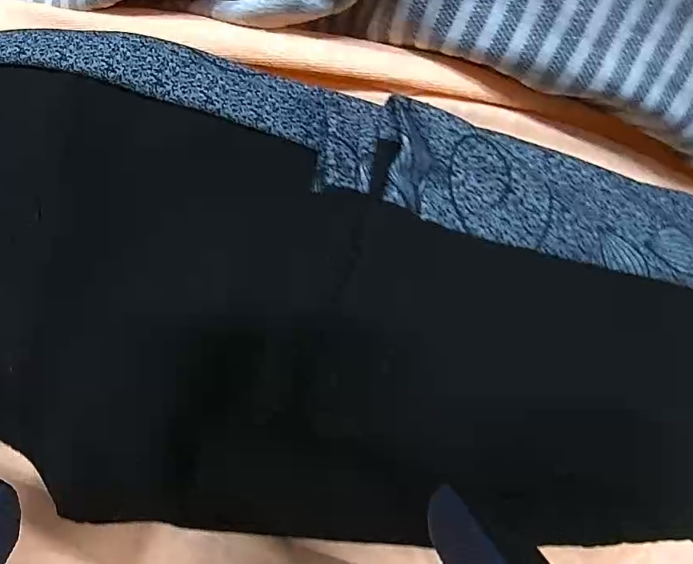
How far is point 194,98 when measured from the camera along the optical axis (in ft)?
0.704

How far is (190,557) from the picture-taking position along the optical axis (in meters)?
0.180

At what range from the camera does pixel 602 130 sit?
24.8 cm

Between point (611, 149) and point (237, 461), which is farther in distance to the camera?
point (611, 149)

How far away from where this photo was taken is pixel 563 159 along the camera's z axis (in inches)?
8.55

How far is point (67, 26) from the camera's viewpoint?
21.4 cm

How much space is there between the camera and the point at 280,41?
8.89 inches

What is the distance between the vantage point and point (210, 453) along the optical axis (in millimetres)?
181

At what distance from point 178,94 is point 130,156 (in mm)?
38

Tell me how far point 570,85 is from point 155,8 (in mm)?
215

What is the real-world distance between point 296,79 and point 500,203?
116 mm

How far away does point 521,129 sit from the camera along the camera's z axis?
0.242 m

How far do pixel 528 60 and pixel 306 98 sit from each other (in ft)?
0.361

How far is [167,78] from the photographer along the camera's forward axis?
0.212 m

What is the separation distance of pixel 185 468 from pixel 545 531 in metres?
0.159

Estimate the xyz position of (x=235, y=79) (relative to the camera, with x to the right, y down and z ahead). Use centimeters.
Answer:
(-4.8, -9.7, 21.8)

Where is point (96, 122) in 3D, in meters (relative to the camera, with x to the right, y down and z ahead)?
(-0.114, -0.080, 0.207)

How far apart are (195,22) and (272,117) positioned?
71 millimetres

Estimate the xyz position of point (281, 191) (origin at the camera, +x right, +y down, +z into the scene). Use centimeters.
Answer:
(-2.7, -3.9, 20.8)
